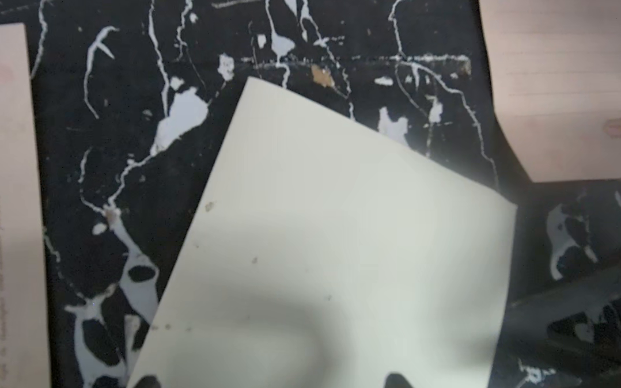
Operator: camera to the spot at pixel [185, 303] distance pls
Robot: About 107 millimeters
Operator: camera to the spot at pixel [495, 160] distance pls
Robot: About 152 millimeters
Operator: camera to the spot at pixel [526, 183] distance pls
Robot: About 156 millimeters
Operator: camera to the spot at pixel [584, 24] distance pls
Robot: About 174 millimeters
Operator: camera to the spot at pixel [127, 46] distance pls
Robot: About 112 millimeters
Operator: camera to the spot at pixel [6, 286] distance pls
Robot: About 95 millimeters
